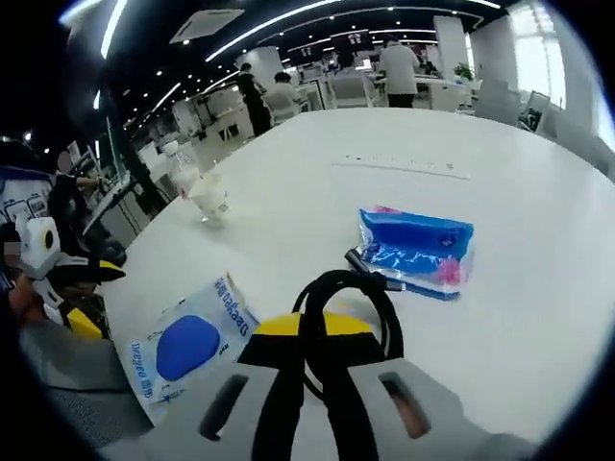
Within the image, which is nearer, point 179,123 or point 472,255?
point 472,255

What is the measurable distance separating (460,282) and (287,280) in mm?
193

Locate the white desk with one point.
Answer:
[538,230]

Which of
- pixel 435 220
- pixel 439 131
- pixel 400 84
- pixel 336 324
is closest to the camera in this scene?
pixel 336 324

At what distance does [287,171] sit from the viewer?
450 millimetres

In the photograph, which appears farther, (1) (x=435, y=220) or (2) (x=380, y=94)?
(2) (x=380, y=94)

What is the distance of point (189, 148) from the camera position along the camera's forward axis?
1672 millimetres

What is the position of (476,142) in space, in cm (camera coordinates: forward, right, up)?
(38.7, 46.0, 23.7)

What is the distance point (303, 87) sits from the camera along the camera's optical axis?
9.367 ft

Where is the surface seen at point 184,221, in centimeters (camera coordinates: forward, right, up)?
(40.8, -29.0, 1.5)

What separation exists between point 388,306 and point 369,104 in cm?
228.7

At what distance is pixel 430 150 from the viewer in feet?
1.273

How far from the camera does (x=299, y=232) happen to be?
0.943 ft

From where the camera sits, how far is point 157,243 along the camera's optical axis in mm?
376

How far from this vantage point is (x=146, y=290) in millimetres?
269

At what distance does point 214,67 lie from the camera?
11.799 feet

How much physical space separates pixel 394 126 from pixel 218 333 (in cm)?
67.9

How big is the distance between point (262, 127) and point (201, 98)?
2770 mm
